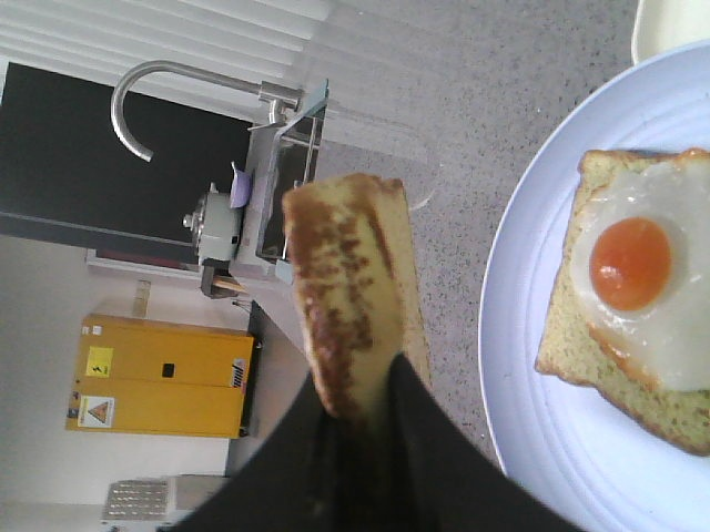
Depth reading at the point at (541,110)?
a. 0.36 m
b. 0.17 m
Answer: a. 0.36 m
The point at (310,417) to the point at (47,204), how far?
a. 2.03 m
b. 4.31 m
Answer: a. 2.03 m
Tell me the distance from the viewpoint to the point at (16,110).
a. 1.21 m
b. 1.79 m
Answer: b. 1.79 m
